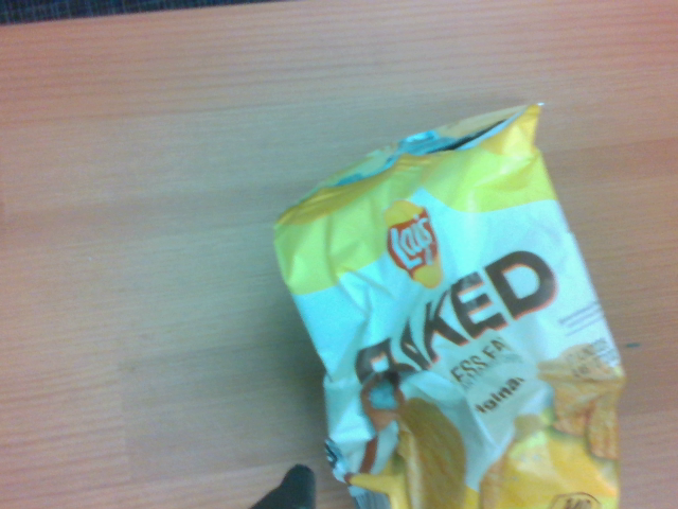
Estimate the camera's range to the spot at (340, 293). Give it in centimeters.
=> I'd say 15.0 cm.
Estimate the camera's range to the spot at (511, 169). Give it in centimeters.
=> I'd say 14.3 cm.
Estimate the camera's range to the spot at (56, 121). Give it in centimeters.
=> I'd say 22.5 cm.
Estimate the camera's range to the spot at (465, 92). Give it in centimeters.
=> I'd say 23.9 cm.
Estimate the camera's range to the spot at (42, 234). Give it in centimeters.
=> I'd say 22.0 cm.
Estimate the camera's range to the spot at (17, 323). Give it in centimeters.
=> I'd say 21.7 cm.
